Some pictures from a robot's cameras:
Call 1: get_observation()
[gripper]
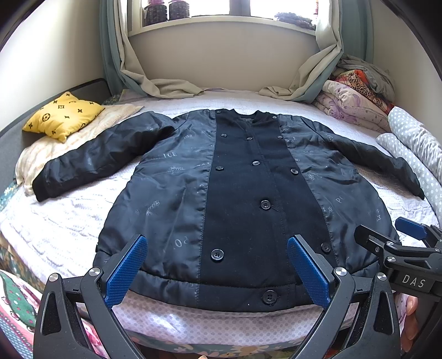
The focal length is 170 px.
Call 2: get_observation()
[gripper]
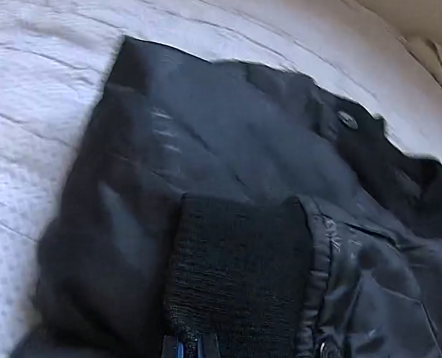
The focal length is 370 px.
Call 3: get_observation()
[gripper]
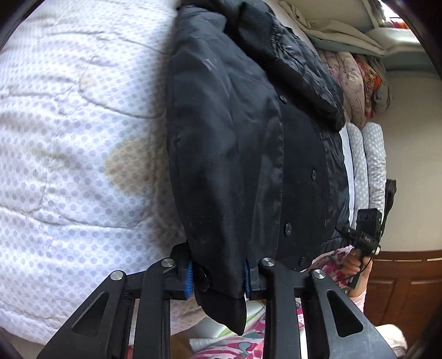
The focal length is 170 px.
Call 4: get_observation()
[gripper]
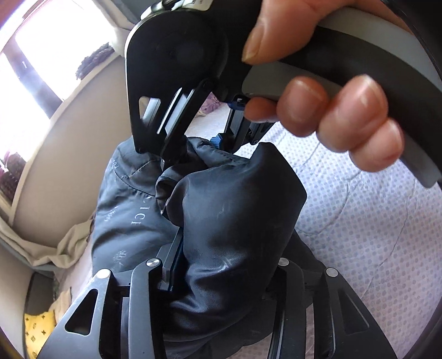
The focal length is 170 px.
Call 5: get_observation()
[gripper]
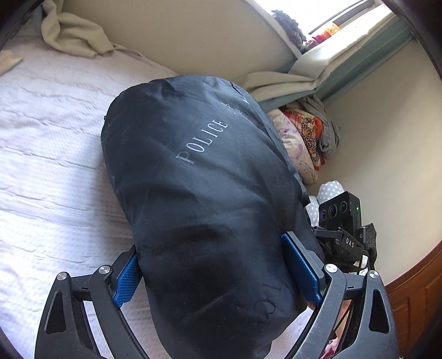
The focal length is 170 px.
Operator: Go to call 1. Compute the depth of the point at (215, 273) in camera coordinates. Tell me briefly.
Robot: Around 16.5 cm.
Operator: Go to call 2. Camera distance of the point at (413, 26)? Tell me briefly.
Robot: Approximately 75.1 cm.
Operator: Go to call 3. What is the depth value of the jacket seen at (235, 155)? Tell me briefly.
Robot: 9.3 cm from the camera.
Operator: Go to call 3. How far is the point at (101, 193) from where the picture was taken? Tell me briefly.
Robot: Its depth is about 8.5 cm.
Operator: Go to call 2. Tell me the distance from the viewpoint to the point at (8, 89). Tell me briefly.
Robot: I'd say 22.9 cm.
